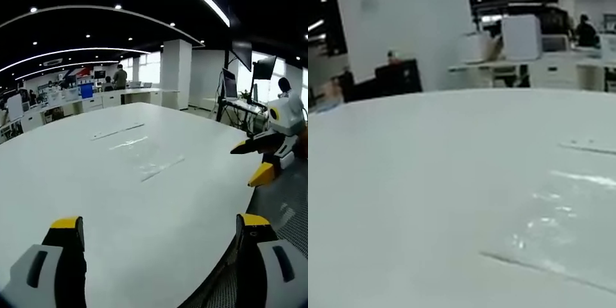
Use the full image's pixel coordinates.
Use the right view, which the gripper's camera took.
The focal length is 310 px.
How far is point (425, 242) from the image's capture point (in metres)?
0.352

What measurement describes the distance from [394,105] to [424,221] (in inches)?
37.71

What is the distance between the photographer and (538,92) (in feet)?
3.751

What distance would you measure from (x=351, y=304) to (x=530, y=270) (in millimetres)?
182

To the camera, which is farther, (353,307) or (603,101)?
(603,101)

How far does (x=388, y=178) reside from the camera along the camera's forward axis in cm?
54.8

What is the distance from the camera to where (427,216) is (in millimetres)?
404

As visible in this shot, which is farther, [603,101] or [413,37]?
[413,37]

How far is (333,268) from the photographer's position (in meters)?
0.325

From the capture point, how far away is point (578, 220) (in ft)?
1.152

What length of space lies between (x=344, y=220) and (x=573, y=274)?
326mm

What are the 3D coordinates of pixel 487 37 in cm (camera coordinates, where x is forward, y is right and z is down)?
(246.9, 20.5, -97.7)

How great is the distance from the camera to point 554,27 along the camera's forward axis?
335.0 cm

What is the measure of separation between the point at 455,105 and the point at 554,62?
1348mm

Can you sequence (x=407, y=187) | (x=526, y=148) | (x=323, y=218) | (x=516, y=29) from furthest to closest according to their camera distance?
(x=516, y=29), (x=526, y=148), (x=407, y=187), (x=323, y=218)

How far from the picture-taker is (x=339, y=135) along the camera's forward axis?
95.4 cm

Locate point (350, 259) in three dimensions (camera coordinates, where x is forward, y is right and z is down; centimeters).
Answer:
(33.9, -13.4, 12.1)
